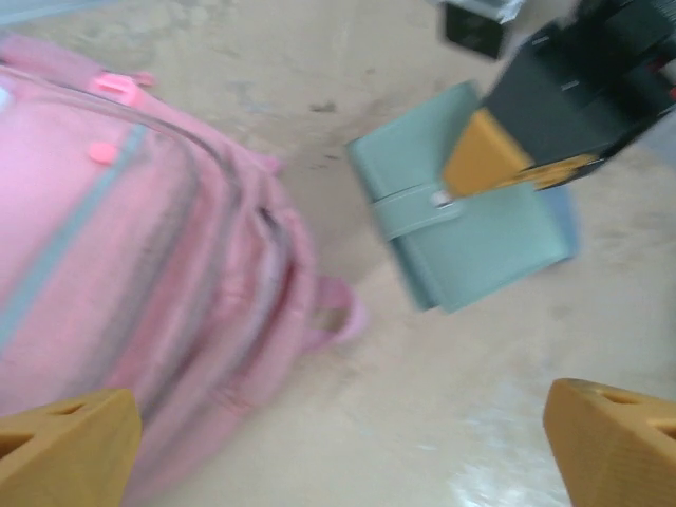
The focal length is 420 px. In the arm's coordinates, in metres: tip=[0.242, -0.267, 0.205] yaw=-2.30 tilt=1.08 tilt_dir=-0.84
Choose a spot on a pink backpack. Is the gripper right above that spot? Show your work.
Pink backpack: at (158, 268)
Going straight down, the gripper lands at: (274, 491)
Error right in the image ≈ -0.082 m
Error up in the image ≈ 0.104 m
Image right, in the arm's axes = (cos(yaw), sin(yaw)) = (cos(-2.30), sin(-2.30)) = (-0.666, -0.746)
Image up, in the arm's axes = (-sin(yaw), cos(yaw)) = (0.746, -0.666)
Move = error right × image right + error up × image up = -0.082 × (-0.666, -0.746) + 0.104 × (0.746, -0.666) = (0.132, -0.008) m
Goal = tip + move = (0.242, -0.267) + (0.132, -0.008) = (0.374, -0.275) m
Distance to move = √(0.132² + (-0.008)²) = 0.132 m
Lined up (within 0.02 m)? 0.132 ≥ 0.02, so no
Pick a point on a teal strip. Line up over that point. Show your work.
Teal strip: at (17, 306)
Going straight down, the gripper lands at: (274, 491)
Error right in the image ≈ -0.141 m
Error up in the image ≈ 0.069 m
Image right, in the arm's axes = (cos(yaw), sin(yaw)) = (cos(-2.30), sin(-2.30)) = (-0.666, -0.746)
Image up, in the arm's axes = (-sin(yaw), cos(yaw)) = (0.746, -0.666)
Move = error right × image right + error up × image up = -0.141 × (-0.666, -0.746) + 0.069 × (0.746, -0.666) = (0.145, 0.059) m
Goal = tip + move = (0.242, -0.267) + (0.145, 0.059) = (0.387, -0.208) m
Distance to move = √(0.145² + 0.059²) = 0.157 m
Lined up already (within 0.02 m)? 0.157 ≥ 0.02, so no
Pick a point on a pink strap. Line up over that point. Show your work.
Pink strap: at (336, 295)
Going straight down, the gripper lands at: (274, 491)
Error right in the image ≈ 0.035 m
Error up in the image ≈ 0.138 m
Image right, in the arm's axes = (cos(yaw), sin(yaw)) = (cos(-2.30), sin(-2.30)) = (-0.666, -0.746)
Image up, in the arm's axes = (-sin(yaw), cos(yaw)) = (0.746, -0.666)
Move = error right × image right + error up × image up = 0.035 × (-0.666, -0.746) + 0.138 × (0.746, -0.666) = (0.080, -0.118) m
Goal = tip + move = (0.242, -0.267) + (0.080, -0.118) = (0.322, -0.385) m
Distance to move = √(0.080² + (-0.118)²) = 0.143 m
Lined up already (within 0.02 m)? 0.143 ≥ 0.02, so no
